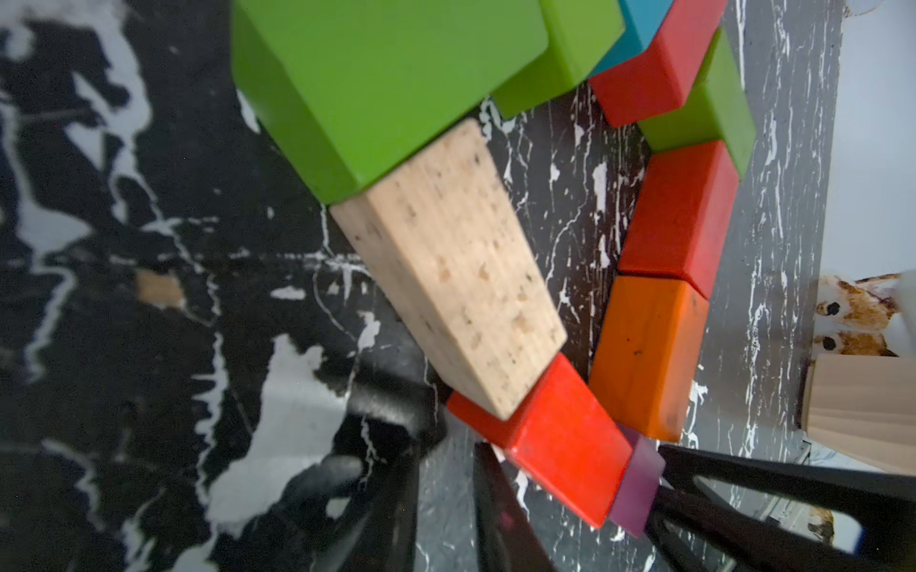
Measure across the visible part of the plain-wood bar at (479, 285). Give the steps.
Actual span ≈ 5.8 cm
Edge pixels: (401, 164), (539, 378)
Span in pixels = √((539 − 401)² + (378 − 164)²) = 255 px
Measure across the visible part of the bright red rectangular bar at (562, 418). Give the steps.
Actual span ≈ 3.0 cm
Edge pixels: (520, 468), (588, 388)
Span in pixels = √((588 − 520)² + (468 − 388)²) = 105 px
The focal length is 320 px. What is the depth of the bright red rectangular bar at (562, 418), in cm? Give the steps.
Distance = focal length × actual span ÷ span in pixels = 320 × 3.0 ÷ 105 = 9.1 cm
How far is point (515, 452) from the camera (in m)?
0.081
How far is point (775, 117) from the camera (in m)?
0.265
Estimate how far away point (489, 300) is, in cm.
7.1
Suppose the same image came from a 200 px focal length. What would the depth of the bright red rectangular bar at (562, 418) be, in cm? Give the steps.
Distance = focal length × actual span ÷ span in pixels = 200 × 3.0 ÷ 105 = 5.7 cm
